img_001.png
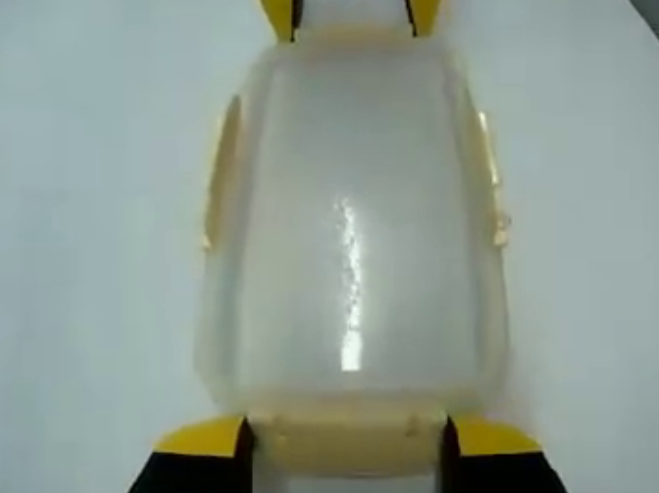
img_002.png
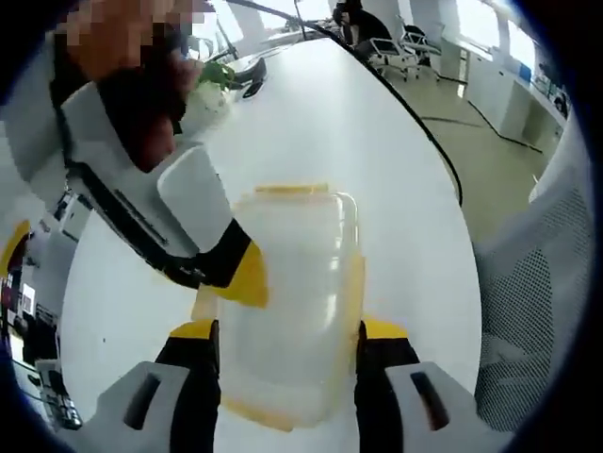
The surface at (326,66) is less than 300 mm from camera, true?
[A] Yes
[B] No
B
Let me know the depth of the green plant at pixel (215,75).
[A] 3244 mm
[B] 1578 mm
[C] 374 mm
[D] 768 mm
C
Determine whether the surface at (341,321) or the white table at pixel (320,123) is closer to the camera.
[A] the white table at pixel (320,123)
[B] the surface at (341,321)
B
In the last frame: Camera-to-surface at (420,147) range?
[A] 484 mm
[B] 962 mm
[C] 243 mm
C
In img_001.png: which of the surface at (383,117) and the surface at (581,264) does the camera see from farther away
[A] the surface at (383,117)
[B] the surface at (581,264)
A
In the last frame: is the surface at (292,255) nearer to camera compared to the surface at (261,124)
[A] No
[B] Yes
B
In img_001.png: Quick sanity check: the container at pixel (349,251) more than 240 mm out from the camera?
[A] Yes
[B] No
B
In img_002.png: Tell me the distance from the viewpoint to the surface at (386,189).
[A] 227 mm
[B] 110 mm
A
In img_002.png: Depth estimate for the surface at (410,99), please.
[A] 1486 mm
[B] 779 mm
A
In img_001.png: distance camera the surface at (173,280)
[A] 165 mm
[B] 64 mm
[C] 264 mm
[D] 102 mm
A
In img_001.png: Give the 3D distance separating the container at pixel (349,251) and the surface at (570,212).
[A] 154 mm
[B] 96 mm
B
